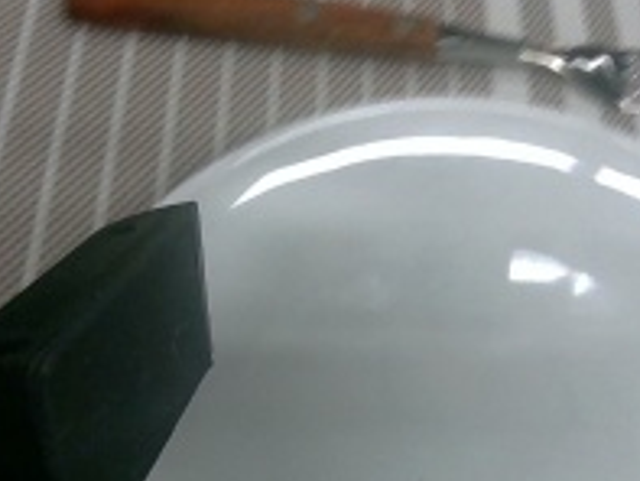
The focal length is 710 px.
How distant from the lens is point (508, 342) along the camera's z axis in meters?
0.17

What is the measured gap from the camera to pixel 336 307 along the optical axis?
0.557ft

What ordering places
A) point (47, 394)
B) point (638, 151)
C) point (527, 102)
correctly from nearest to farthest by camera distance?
point (47, 394), point (638, 151), point (527, 102)

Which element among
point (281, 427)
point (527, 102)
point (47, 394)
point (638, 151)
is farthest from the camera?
point (527, 102)

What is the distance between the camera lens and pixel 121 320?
0.261ft

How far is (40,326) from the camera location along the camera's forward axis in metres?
0.07

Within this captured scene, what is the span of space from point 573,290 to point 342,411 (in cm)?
6.6

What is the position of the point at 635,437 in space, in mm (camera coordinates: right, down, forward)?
(76, 48, 161)

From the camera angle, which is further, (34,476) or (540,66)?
(540,66)

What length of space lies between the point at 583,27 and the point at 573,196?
0.224 ft

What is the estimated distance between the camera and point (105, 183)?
0.598ft

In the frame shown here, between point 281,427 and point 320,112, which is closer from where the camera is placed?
point 281,427

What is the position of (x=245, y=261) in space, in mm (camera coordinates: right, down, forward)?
(-16, 5, 169)

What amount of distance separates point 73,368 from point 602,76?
0.609ft

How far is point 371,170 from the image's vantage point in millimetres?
179

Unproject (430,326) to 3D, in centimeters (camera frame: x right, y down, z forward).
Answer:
(2.7, 2.1, 17.0)

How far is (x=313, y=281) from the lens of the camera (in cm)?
17.1

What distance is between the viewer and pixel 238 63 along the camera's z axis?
199 mm

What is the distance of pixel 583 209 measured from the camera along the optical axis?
180 mm

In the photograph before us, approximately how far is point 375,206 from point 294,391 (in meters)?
0.05

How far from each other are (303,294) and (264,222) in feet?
0.06

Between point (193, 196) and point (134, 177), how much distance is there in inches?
0.97
